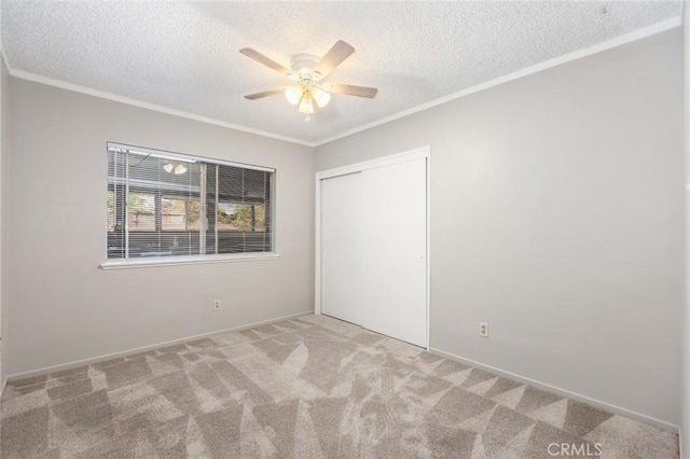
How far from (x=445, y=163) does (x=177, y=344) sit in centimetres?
336

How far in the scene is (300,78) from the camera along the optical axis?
236 centimetres

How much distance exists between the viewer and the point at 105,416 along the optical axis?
6.94 ft

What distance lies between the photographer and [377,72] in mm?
2625

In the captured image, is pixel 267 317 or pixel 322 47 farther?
pixel 267 317

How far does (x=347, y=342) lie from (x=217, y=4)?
3110 mm

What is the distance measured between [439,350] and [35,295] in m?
3.62

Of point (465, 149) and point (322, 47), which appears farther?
point (465, 149)

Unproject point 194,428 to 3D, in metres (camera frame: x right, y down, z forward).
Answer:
(-0.93, 1.24, 1.99)

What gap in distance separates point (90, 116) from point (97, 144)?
254mm

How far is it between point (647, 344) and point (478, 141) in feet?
6.21

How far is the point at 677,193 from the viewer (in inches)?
76.5

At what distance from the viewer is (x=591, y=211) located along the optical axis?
7.41 ft

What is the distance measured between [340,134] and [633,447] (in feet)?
12.8

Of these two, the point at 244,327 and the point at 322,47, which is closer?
the point at 322,47

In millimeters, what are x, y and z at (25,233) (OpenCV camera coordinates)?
(-2632, 31, 2639)

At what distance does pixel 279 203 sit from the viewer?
4344 millimetres

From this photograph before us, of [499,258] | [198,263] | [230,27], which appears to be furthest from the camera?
[198,263]

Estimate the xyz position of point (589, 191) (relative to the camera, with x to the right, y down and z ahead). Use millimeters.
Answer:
(1733, -272, 2273)

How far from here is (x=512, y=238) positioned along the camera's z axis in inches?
105

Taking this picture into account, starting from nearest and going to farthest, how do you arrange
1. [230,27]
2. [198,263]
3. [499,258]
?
1. [230,27]
2. [499,258]
3. [198,263]

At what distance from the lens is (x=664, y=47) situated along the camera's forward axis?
6.58ft

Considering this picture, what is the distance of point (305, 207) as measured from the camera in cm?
462
